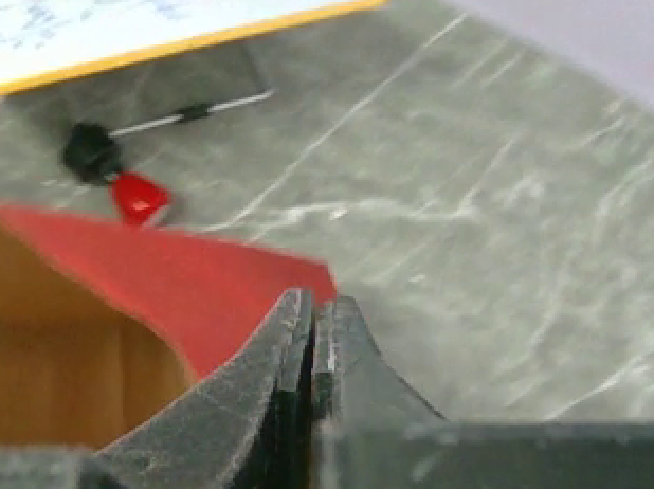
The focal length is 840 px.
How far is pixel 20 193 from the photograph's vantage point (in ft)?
1.911

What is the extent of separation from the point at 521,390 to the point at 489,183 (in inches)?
6.77

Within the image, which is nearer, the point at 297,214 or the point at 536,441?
the point at 536,441

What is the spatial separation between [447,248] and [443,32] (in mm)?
216

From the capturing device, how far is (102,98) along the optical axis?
630mm

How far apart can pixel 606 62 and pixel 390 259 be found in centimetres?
29.3

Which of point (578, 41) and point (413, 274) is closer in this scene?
point (413, 274)

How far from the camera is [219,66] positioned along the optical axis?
2.188ft

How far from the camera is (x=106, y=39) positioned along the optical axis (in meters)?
0.510

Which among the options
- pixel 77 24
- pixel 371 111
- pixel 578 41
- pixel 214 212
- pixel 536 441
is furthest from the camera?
pixel 578 41

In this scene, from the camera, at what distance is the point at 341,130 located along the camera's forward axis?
0.665 m

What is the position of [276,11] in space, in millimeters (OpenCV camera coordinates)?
(-33, -151, 534)

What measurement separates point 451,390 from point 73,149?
31.1 cm

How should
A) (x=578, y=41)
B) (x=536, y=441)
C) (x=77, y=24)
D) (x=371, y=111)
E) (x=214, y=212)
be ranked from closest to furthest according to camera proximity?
(x=536, y=441) < (x=77, y=24) < (x=214, y=212) < (x=371, y=111) < (x=578, y=41)

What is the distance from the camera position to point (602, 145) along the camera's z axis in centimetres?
71.8

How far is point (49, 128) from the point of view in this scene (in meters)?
0.610

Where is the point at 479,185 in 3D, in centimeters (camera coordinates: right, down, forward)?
(12.4, -4.8, 67.1)

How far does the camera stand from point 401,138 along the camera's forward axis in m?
0.674

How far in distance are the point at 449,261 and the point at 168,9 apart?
0.899 feet

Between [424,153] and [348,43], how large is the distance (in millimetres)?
121

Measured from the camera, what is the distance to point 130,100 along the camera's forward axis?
0.635 meters

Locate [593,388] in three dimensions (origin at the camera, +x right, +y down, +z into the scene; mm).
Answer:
(197, 106, 612)

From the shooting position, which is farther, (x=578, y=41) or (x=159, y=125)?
(x=578, y=41)
